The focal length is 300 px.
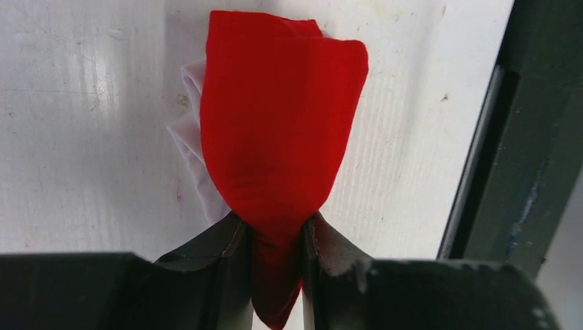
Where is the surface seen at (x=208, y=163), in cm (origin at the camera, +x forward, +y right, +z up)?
(10.1, -2.7, 0.2)

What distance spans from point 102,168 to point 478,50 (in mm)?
219

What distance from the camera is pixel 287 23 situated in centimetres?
9.0

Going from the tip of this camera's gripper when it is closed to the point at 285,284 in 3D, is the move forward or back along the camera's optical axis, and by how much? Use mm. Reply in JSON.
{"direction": "back", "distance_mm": 37}

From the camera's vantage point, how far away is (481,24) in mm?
179

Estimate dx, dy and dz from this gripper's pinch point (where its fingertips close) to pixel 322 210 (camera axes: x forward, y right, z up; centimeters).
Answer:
(2.6, 2.4, -0.8)

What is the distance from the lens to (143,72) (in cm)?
11.7

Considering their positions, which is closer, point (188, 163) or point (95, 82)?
point (95, 82)

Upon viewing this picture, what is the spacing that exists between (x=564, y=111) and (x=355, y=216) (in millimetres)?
207

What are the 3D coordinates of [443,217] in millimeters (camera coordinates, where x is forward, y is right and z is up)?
(224, 117, -37)

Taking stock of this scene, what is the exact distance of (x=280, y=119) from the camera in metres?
0.090

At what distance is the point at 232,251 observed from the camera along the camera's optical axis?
8.1 cm

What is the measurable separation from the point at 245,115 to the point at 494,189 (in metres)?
0.237

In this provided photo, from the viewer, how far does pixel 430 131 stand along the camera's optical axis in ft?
0.623

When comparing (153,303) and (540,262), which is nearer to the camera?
(153,303)

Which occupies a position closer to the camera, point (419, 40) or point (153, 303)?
point (153, 303)

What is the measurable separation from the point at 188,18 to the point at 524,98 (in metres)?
0.238

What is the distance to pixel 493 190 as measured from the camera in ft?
0.789

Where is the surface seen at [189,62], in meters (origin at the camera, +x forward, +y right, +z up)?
(0.122, -0.042, 0.044)

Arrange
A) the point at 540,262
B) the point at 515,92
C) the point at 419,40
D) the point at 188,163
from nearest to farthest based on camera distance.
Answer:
the point at 188,163
the point at 419,40
the point at 515,92
the point at 540,262

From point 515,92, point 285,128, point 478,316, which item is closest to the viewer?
point 478,316

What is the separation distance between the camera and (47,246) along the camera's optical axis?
122 millimetres

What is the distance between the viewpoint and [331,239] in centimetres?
8.9

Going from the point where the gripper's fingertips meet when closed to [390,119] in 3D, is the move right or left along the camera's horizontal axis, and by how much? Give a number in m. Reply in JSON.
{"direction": "right", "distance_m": 0.064}

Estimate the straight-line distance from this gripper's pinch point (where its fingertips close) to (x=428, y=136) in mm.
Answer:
110

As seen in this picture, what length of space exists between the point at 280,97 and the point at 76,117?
0.271 feet

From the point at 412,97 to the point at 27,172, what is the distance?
0.189 metres
